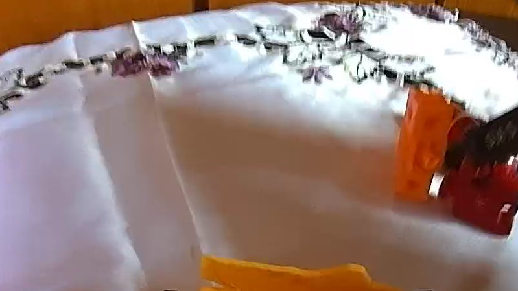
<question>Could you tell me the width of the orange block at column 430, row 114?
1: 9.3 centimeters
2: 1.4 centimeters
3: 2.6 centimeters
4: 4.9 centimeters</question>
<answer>3</answer>
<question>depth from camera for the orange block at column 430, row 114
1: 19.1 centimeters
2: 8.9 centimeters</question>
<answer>1</answer>
